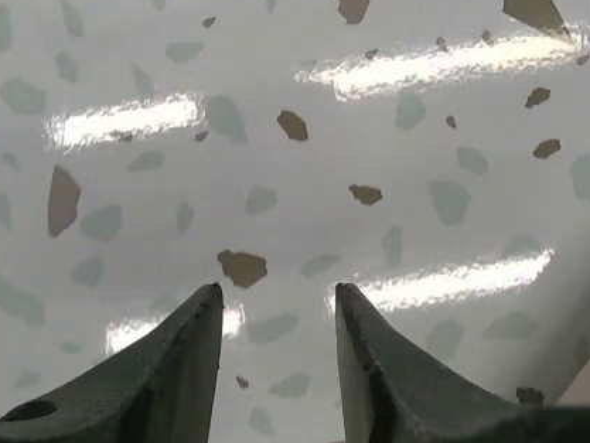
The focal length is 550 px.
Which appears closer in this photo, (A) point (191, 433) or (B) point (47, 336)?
(A) point (191, 433)

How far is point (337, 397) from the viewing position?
0.228 metres

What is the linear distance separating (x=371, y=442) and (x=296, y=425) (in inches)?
6.40

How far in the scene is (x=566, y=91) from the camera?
0.666 feet

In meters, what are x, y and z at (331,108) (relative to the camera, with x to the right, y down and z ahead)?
(0.014, -0.042, 0.205)

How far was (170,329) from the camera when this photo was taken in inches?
4.30

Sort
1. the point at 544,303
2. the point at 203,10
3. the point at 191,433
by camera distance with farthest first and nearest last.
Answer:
1. the point at 544,303
2. the point at 203,10
3. the point at 191,433

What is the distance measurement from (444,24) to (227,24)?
3.16 inches

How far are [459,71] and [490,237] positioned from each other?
0.214ft

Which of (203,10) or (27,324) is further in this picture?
(27,324)

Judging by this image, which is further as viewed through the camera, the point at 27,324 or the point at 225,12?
the point at 27,324

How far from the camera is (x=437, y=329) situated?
0.728 ft

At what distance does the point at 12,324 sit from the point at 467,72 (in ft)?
0.665

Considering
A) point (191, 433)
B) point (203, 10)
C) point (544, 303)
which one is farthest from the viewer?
point (544, 303)

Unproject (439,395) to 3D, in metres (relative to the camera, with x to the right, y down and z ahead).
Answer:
(0.020, 0.024, 0.076)

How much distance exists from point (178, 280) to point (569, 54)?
0.565 ft

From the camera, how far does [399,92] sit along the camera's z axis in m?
0.204

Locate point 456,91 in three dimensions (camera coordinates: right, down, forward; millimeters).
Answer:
(61, -49, 203)

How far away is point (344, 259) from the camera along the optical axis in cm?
21.6

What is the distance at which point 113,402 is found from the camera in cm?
7.5

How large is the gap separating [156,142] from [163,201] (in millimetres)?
23

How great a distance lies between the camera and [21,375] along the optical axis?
22.7 cm

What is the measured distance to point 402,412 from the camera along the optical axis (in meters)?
0.067
